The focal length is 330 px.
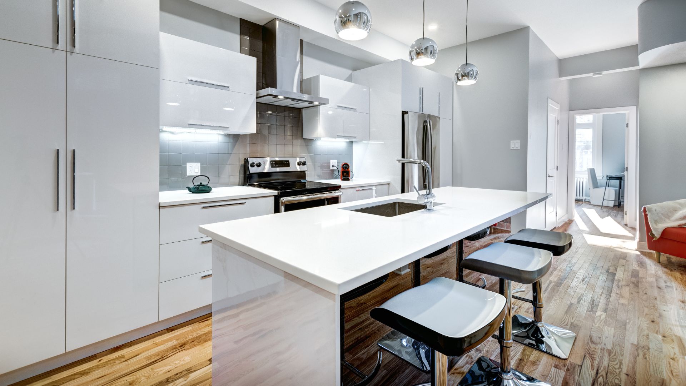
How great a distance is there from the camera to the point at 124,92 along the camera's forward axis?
1994 millimetres

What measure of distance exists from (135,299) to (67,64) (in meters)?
1.41

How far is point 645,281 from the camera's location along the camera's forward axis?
3.08 meters

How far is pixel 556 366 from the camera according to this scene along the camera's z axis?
1827mm

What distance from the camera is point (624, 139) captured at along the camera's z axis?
8.05 metres

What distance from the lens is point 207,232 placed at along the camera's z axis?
1.40 m

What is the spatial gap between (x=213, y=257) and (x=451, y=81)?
436 cm

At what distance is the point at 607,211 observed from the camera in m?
7.20

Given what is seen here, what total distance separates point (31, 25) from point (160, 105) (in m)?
0.78

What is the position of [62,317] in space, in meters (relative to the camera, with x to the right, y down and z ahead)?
(-1.55, 0.69, 1.82)

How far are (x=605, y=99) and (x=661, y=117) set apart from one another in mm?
1820

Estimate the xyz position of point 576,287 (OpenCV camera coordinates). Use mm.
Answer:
(2101, 849, 2951)

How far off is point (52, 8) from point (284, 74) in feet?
5.79

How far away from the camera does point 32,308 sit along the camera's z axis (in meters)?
1.73

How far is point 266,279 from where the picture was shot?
1094 millimetres

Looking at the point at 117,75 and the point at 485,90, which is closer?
the point at 117,75

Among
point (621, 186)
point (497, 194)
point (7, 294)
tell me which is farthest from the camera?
point (621, 186)

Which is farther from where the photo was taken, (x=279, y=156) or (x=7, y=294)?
(x=279, y=156)

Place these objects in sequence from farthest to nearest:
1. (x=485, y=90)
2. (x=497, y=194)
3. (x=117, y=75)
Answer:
(x=485, y=90) > (x=497, y=194) > (x=117, y=75)

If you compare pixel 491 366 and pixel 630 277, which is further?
pixel 630 277

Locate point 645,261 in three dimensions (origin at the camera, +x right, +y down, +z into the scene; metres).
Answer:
(3.40, 0.77, 3.69)

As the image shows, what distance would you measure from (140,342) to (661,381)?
2967 millimetres

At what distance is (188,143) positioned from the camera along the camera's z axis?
2.85 m
